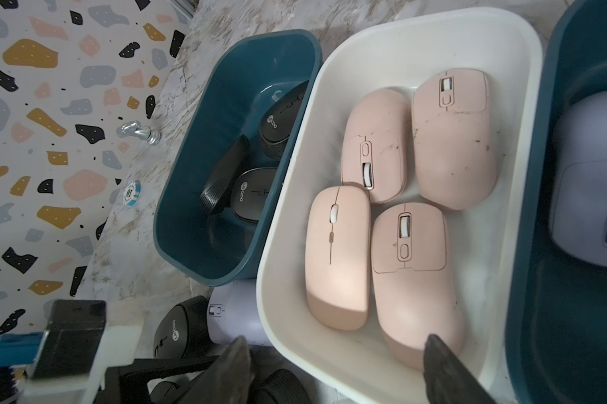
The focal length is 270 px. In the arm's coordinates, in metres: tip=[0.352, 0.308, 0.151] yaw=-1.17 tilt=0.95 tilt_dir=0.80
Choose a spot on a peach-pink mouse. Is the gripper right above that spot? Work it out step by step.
Peach-pink mouse: at (416, 300)
Spot straight below the gripper: (410, 335)
Gap right in the image ≈ 0.007 m
Gap up in the image ≈ 0.020 m
Image right, in the arm's axes = (cos(yaw), sin(yaw)) = (cos(-1.17), sin(-1.17)) = (0.390, -0.921)
Image up, in the arm's axes = (-sin(yaw), cos(yaw)) = (0.921, 0.390)
Move = gap right × image right + gap up × image up = 0.007 × (0.390, -0.921) + 0.020 × (0.921, 0.390) = (0.021, 0.001) m
Goal = tip + move = (0.352, 0.308) + (0.021, 0.001) = (0.373, 0.309) m
Length of the move = √(0.021² + 0.001²) = 0.021 m
Lined up (within 0.02 m)? 0.021 ≥ 0.02, so no
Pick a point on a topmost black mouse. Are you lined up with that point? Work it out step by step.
Topmost black mouse: at (277, 121)
Spot straight below the gripper: (410, 335)
Gap right in the image ≈ -0.123 m
Gap up in the image ≈ 0.194 m
Image right, in the arm's axes = (cos(yaw), sin(yaw)) = (cos(-1.17), sin(-1.17)) = (0.390, -0.921)
Image up, in the arm's axes = (-sin(yaw), cos(yaw)) = (0.921, 0.390)
Move = gap right × image right + gap up × image up = -0.123 × (0.390, -0.921) + 0.194 × (0.921, 0.390) = (0.131, 0.189) m
Goal = tip + move = (0.352, 0.308) + (0.131, 0.189) = (0.483, 0.497) m
Length of the move = √(0.131² + 0.189²) = 0.230 m
Lined up (within 0.02 m)? 0.230 ≥ 0.02, so no
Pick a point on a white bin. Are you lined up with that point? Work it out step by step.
White bin: at (395, 54)
Spot straight below the gripper: (410, 335)
Gap right in the image ≈ 0.011 m (measured in the arm's xy plane; from this camera angle, the point appears left of the landing spot)
Gap up in the image ≈ 0.208 m
Image right, in the arm's axes = (cos(yaw), sin(yaw)) = (cos(-1.17), sin(-1.17)) = (0.390, -0.921)
Image up, in the arm's axes = (-sin(yaw), cos(yaw)) = (0.921, 0.390)
Move = gap right × image right + gap up × image up = 0.011 × (0.390, -0.921) + 0.208 × (0.921, 0.390) = (0.196, 0.071) m
Goal = tip + move = (0.352, 0.308) + (0.196, 0.071) = (0.548, 0.379) m
Length of the move = √(0.196² + 0.071²) = 0.208 m
Lined up (within 0.02 m)? 0.208 ≥ 0.02, so no
